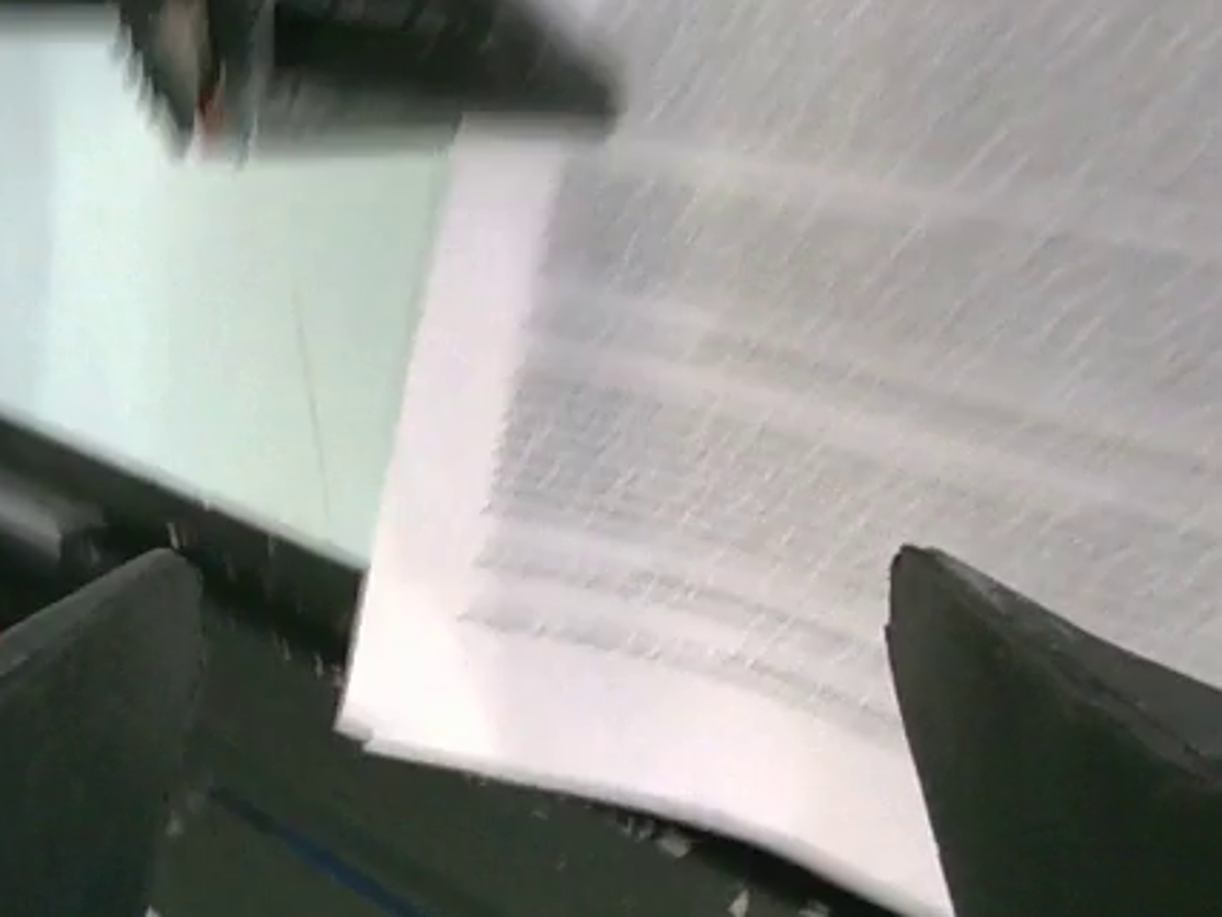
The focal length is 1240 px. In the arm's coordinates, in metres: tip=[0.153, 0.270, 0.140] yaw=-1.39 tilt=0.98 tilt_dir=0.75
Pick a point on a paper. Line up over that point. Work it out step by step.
Paper: pixel (983, 261)
Where the gripper would land: (929, 458)
Offset right in the picture ≈ 0.009 m
Offset up in the picture ≈ 0.039 m
Picture right, in the arm's axes = (cos(yaw), sin(yaw)) = (cos(-1.39), sin(-1.39)) = (0.180, -0.984)
Picture up, in the arm's axes = (-sin(yaw), cos(yaw)) = (0.984, 0.180)
Move = offset right × picture right + offset up × picture up = 0.009 × (0.180, -0.984) + 0.039 × (0.984, 0.180) = (0.040, -0.002) m
Goal = tip + move = (0.153, 0.270) + (0.040, -0.002) = (0.193, 0.268) m
Distance to move = √(0.040² + (-0.002)²) = 0.040 m
Lined up already (within 0.02 m)? 0.040 ≥ 0.02, so no
